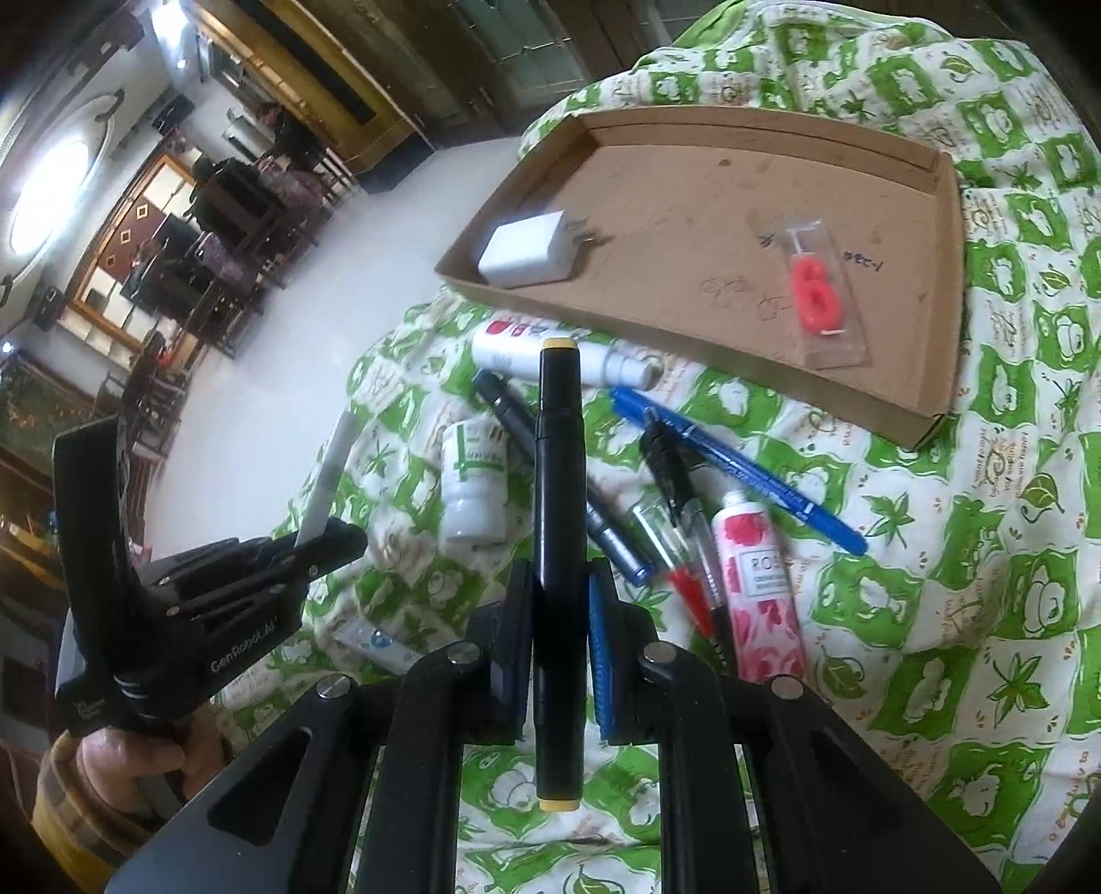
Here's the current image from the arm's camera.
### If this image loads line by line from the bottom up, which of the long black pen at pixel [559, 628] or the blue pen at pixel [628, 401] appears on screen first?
The long black pen

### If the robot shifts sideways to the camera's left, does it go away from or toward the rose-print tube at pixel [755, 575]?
Away from

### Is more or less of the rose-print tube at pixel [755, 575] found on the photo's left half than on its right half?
Less

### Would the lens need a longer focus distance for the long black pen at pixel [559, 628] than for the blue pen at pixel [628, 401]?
No

